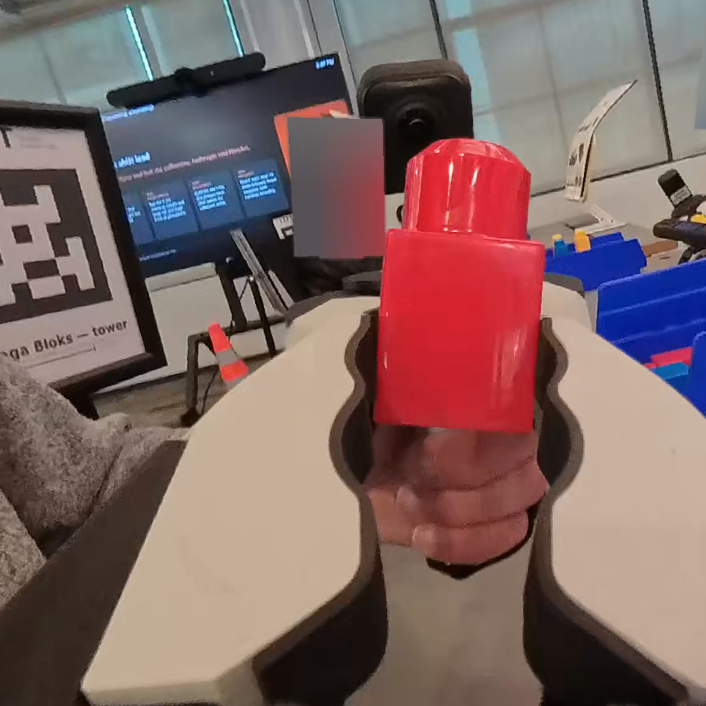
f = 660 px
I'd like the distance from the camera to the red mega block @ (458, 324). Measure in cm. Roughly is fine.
roughly 13 cm
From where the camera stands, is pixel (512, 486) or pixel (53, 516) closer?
pixel (512, 486)
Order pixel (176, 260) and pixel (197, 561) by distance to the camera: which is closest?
pixel (197, 561)
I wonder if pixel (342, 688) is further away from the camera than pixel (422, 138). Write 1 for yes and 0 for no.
0
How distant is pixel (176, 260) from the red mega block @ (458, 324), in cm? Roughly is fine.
roughly 420 cm
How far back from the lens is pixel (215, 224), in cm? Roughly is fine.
roughly 408 cm
